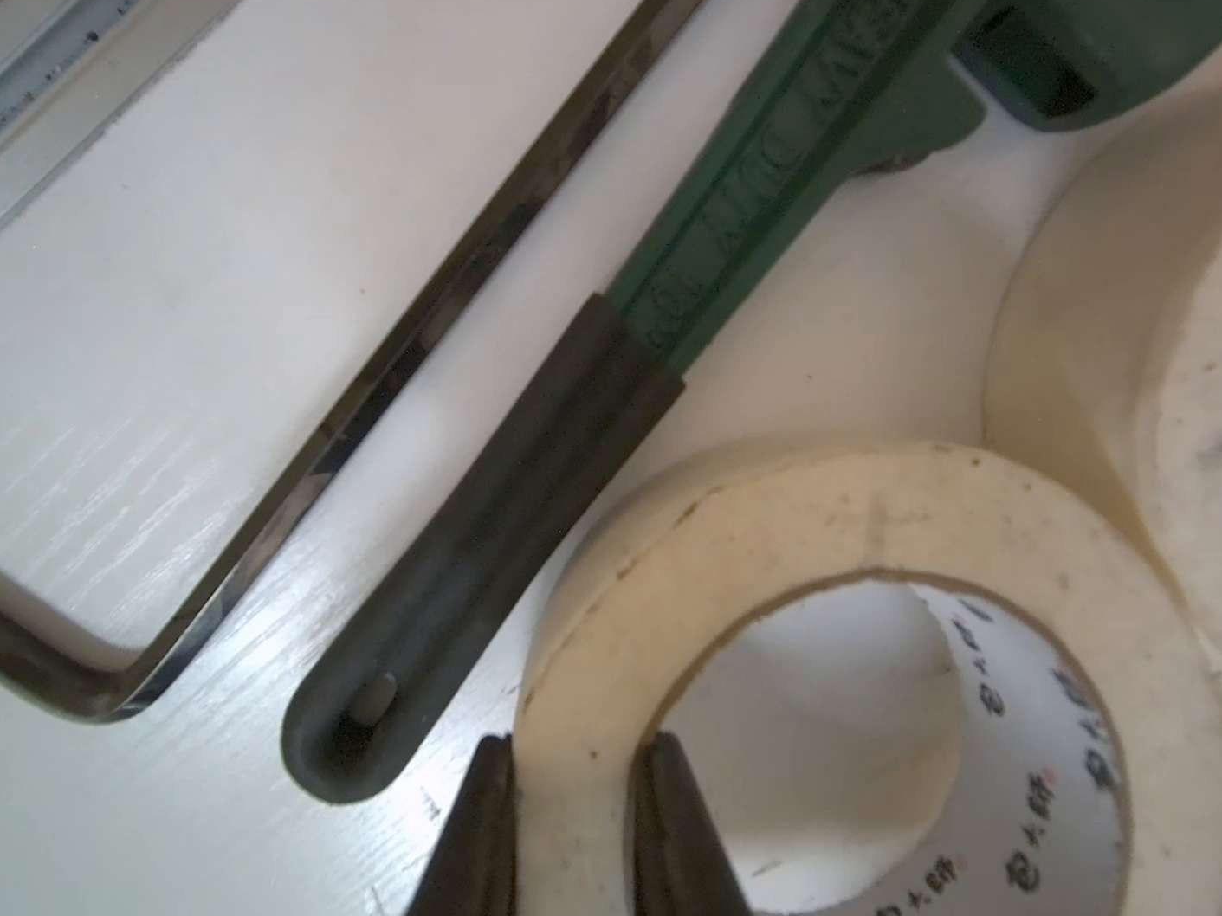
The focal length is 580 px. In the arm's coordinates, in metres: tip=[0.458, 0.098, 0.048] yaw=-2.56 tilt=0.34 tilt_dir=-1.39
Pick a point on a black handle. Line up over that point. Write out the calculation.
Black handle: at (376, 692)
Going straight down, the gripper lands at: (578, 762)
Offset right in the picture ≈ -0.037 m
Offset up in the picture ≈ -0.001 m
Picture right, in the arm's axes = (cos(yaw), sin(yaw)) = (cos(-2.56), sin(-2.56)) = (-0.836, -0.549)
Picture up, in the arm's axes = (-sin(yaw), cos(yaw)) = (0.549, -0.836)
Move = offset right * picture right + offset up * picture up = -0.037 * (-0.836, -0.549) + (-0.001) * (0.549, -0.836) = (0.030, 0.021) m
New position = tip + move = (0.458, 0.098) + (0.030, 0.021) = (0.488, 0.119) m
Length of the move = sqrt(0.030^2 + 0.021^2) = 0.037 m
Lined up before the move (within 0.02 m)? 0.037 >= 0.02, so no
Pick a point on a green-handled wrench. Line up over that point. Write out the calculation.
Green-handled wrench: at (1075, 10)
Going straight down, the gripper lands at: (578, 762)
Offset right in the picture ≈ 0.083 m
Offset up in the picture ≈ 0.113 m
Picture right, in the arm's axes = (cos(yaw), sin(yaw)) = (cos(-2.56), sin(-2.56)) = (-0.836, -0.549)
Picture up, in the arm's axes = (-sin(yaw), cos(yaw)) = (0.549, -0.836)
Move = offset right * picture right + offset up * picture up = 0.083 * (-0.836, -0.549) + 0.113 * (0.549, -0.836) = (-0.007, -0.140) m
New position = tip + move = (0.458, 0.098) + (-0.007, -0.140) = (0.451, -0.042) m
Length of the move = sqrt((-0.007)^2 + (-0.140)^2) = 0.140 m
Lined up before the move (within 0.02 m)? 0.140 >= 0.02, so no
